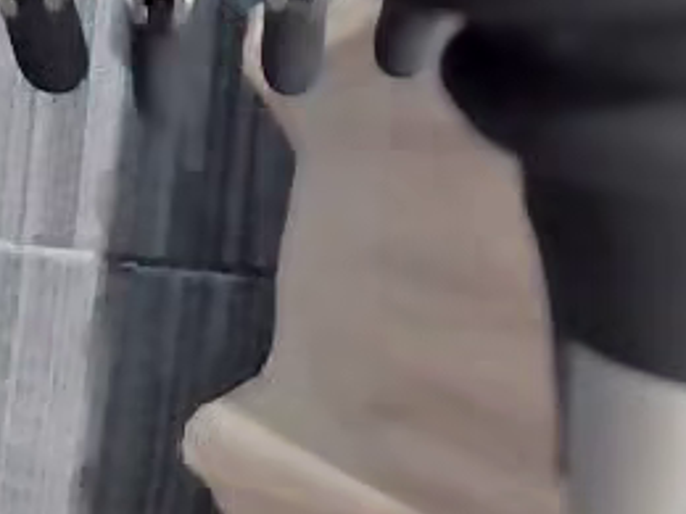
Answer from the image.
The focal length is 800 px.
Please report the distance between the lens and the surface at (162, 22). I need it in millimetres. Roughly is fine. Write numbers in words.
one hundred sixty millimetres
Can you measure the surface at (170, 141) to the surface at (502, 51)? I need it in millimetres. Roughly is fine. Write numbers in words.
six hundred thirty-seven millimetres
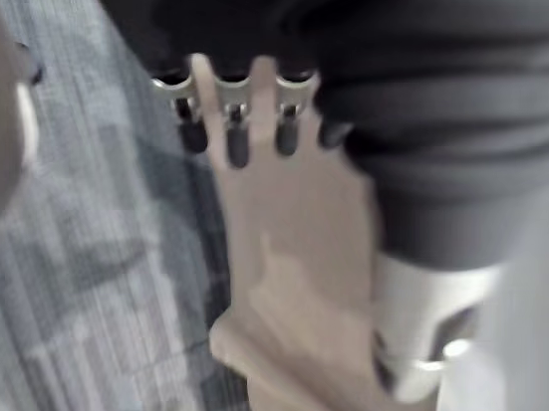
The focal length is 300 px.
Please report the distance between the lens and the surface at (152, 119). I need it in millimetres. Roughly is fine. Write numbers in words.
five hundred fifty-eight millimetres
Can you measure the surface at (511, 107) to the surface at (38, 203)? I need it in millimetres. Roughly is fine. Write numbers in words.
six hundred three millimetres
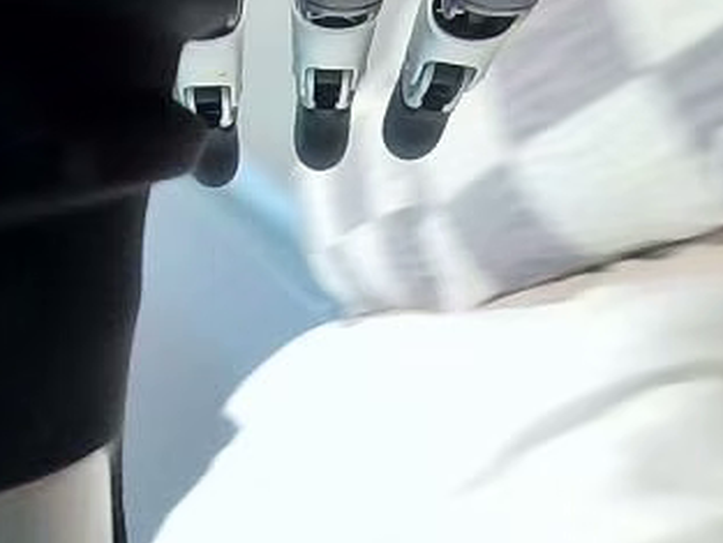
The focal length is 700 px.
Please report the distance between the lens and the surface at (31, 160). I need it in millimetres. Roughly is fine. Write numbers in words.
forty-five millimetres
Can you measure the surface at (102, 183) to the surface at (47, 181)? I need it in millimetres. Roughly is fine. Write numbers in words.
five millimetres
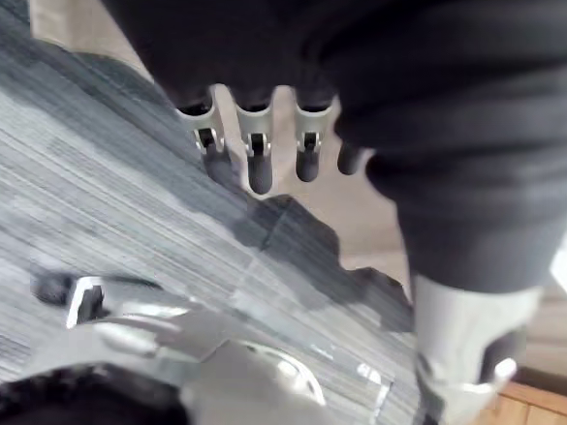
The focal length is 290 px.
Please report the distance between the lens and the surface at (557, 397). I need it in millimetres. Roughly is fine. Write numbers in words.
six hundred four millimetres
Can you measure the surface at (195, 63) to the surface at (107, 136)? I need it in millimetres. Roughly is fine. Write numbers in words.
five hundred eighty-nine millimetres
